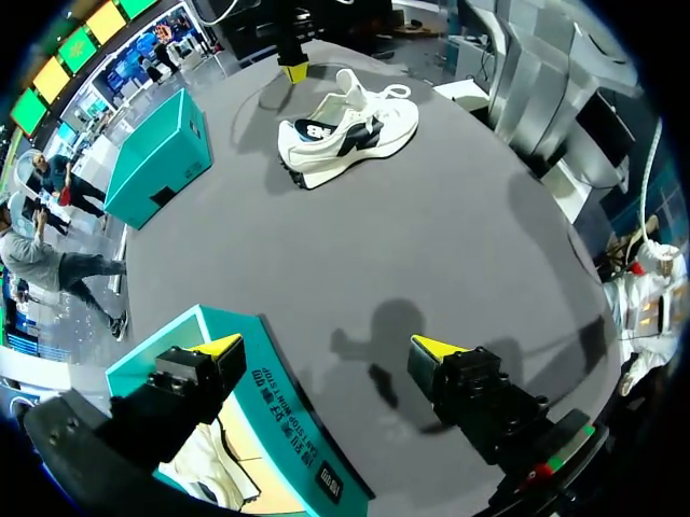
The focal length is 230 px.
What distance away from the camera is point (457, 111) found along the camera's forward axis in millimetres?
414

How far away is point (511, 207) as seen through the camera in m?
0.321

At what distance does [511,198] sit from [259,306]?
0.487m

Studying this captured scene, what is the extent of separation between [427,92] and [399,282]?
0.515 meters

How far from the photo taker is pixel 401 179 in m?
0.372

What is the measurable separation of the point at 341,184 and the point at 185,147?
366 millimetres

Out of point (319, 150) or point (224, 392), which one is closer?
point (224, 392)

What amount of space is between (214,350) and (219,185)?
0.467 metres

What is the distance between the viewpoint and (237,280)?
0.360 meters

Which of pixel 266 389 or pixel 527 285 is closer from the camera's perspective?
pixel 266 389

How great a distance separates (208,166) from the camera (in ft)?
1.532

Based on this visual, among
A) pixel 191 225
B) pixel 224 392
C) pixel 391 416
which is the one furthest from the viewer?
pixel 191 225

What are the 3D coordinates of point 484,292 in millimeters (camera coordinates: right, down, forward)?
(222, 52, 290)

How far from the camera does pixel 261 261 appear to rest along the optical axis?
0.365 m

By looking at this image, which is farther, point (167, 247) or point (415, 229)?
point (167, 247)

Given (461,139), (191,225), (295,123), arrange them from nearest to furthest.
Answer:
(295,123) < (461,139) < (191,225)

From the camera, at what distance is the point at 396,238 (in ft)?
1.116

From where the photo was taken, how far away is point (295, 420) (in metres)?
0.231

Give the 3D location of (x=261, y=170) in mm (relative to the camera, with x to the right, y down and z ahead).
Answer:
(-158, -181, 432)

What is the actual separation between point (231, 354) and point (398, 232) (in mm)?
305

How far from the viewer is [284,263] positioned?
0.357 metres

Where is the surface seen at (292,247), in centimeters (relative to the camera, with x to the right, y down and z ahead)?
(-7.2, -1.7, 36.3)

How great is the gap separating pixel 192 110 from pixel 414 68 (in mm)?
1928
